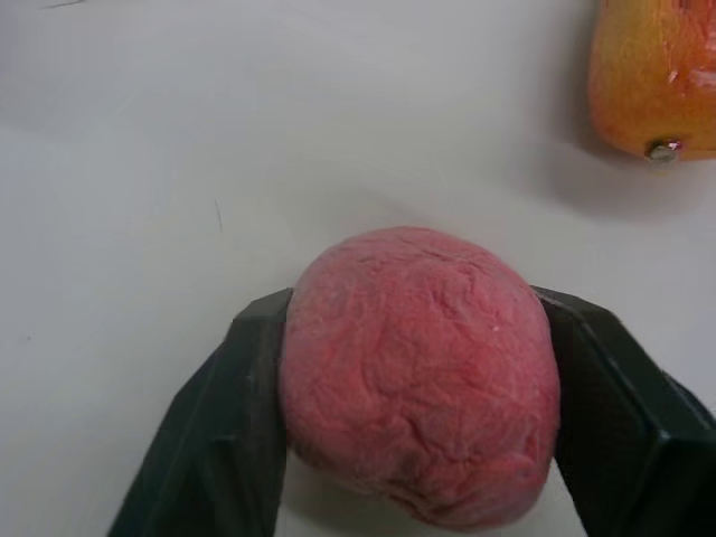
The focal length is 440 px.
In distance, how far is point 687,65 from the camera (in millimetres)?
100

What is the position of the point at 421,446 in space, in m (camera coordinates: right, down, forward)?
(0.009, 0.025, 0.063)

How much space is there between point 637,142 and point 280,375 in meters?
0.11

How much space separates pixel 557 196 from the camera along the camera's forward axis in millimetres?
117

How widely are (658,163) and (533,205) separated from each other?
0.115ft

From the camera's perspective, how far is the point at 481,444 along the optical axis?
62mm

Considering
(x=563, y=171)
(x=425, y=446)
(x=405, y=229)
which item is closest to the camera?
(x=425, y=446)

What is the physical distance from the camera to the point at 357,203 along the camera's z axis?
121mm

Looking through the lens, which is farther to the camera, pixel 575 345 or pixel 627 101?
pixel 627 101

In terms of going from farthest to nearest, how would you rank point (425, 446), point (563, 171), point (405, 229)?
1. point (563, 171)
2. point (405, 229)
3. point (425, 446)

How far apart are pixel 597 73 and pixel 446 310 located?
9.4 cm

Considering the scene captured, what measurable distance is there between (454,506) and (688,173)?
0.11 metres

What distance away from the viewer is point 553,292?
8.7 cm

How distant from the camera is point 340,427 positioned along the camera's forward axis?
0.06 meters

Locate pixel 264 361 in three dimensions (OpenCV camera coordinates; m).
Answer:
(-0.014, 0.014, 0.068)

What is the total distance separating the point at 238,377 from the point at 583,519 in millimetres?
59

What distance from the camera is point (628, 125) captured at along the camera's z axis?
0.374 ft

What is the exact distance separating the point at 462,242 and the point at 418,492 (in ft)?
0.14

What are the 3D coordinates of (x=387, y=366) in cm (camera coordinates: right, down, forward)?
(0.4, 1.4, 6.4)

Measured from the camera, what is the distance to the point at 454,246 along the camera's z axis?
7.7cm

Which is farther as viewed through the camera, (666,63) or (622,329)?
(666,63)

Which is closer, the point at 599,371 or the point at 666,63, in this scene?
the point at 599,371

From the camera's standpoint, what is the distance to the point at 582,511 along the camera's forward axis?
70mm
